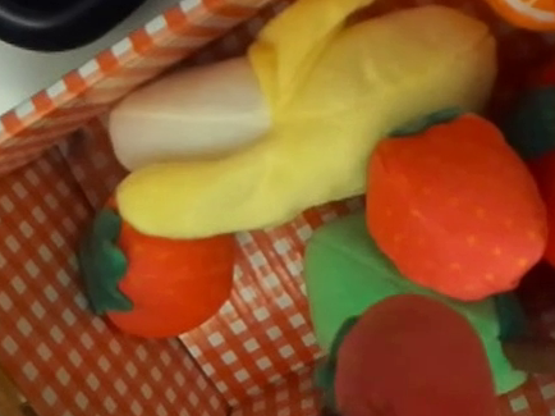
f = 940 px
<question>From the viewpoint of someone looking back toward the camera, is the strawberry @ (454,204) right of the plush banana?</question>
<answer>no</answer>
<question>Between the claim that the plush banana is further left than the strawberry @ (454,204) and the claim that the strawberry @ (454,204) is further left than the plush banana, which is correct, the second claim or the first claim?</question>
<answer>the first claim</answer>
<question>Of the two sideways gaps around the box @ (82,332), is the gap to the left border the larger one?</question>
<answer>no</answer>
